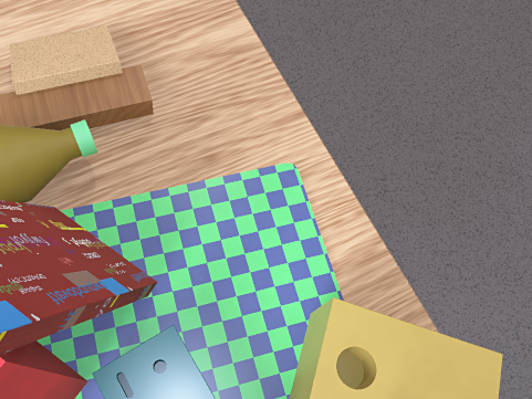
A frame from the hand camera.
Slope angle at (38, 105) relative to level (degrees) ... 0 degrees
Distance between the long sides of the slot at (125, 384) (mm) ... 5 mm
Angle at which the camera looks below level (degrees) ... 66 degrees
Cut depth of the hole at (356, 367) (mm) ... 27 mm
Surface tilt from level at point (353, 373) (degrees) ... 0 degrees
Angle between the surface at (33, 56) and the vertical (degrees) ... 67 degrees
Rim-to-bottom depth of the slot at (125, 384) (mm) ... 8 mm
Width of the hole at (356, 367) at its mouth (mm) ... 28 mm
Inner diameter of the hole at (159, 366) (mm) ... 10 mm
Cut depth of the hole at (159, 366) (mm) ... 16 mm
